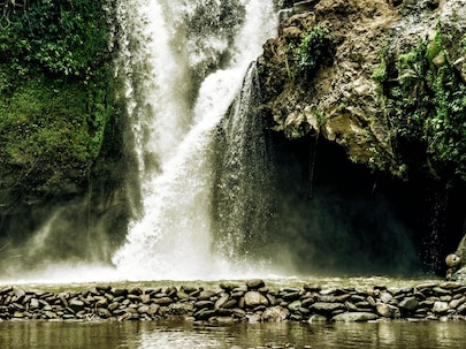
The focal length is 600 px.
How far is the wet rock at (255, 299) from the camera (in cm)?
776.2
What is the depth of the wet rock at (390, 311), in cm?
737.5
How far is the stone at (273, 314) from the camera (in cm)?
744.1
